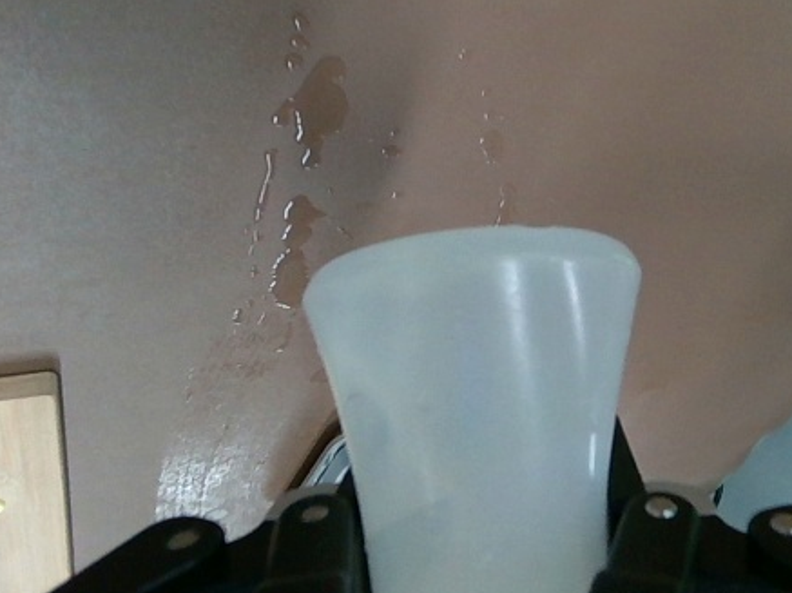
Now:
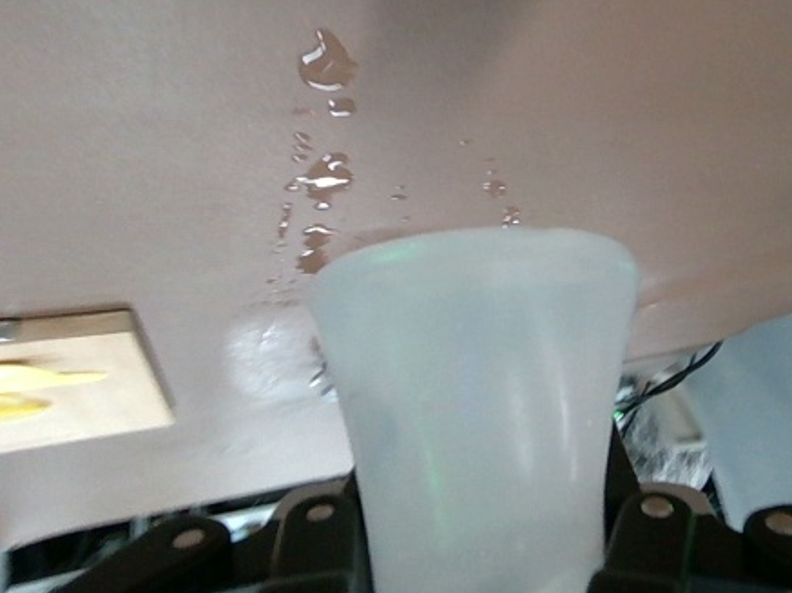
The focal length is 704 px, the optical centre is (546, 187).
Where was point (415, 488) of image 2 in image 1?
moved
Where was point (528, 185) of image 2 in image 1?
[523, 149]
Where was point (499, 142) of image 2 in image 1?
[496, 63]
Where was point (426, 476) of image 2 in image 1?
moved
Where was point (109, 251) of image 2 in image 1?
[51, 236]
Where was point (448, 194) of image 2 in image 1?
[442, 156]
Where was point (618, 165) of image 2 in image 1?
[610, 121]
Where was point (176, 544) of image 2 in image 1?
on the gripper
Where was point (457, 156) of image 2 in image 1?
[454, 85]
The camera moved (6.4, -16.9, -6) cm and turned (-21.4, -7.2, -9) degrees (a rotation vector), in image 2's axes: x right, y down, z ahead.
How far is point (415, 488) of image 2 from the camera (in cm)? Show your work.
Match in image 1: it moved, so can't triangulate
Depth ~ 12.5 cm
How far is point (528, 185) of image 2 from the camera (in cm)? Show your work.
Match in image 1: (523, 149)
Lens distortion: small
With the camera's turn undone = (523, 149) rotated by (21.4, 7.2, 9) degrees = (644, -130)
Shift in y = -130 - 185 = -315 px
Pixels from centre = -130 - 187 = -317 px
Depth = (focal length * move down - pixels from centre * move ahead) / shift = (704 * (-16.9) - (-317) * (-6)) / (-315) = (-11897.6 - 1902) / (-315) = -13799.6 / (-315) = 43.8 cm
